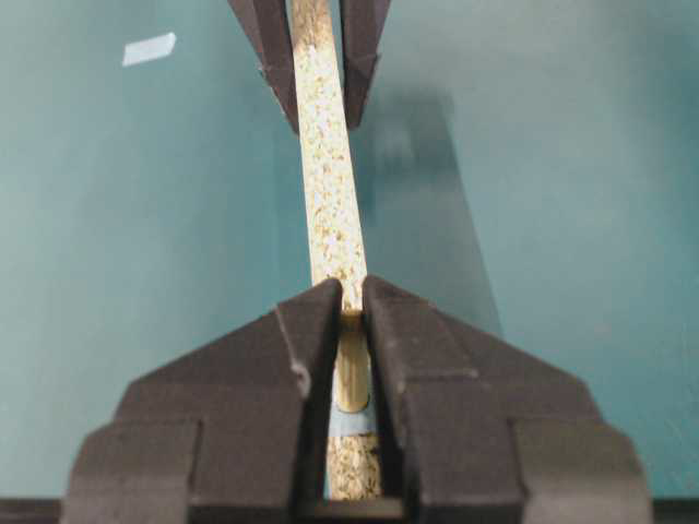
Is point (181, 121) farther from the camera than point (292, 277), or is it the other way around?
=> point (181, 121)
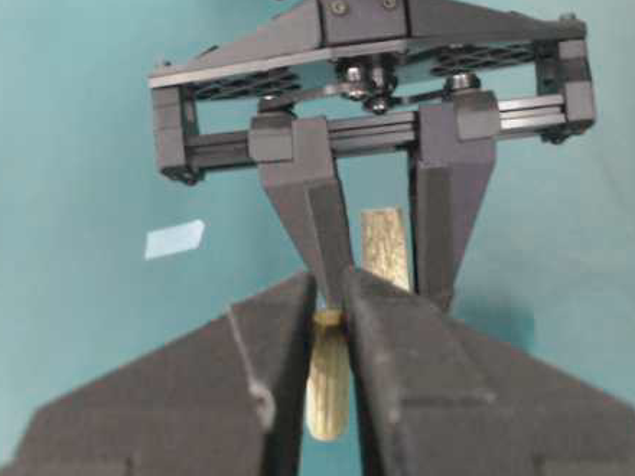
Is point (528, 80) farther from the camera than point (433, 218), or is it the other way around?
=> point (528, 80)
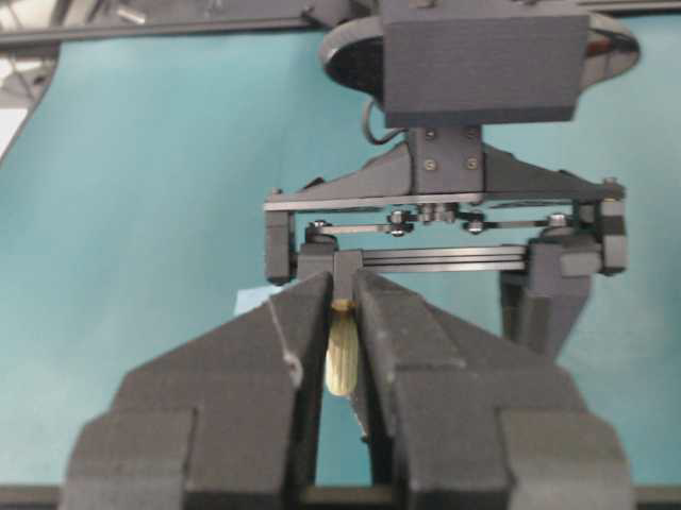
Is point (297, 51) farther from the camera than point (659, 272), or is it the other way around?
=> point (297, 51)
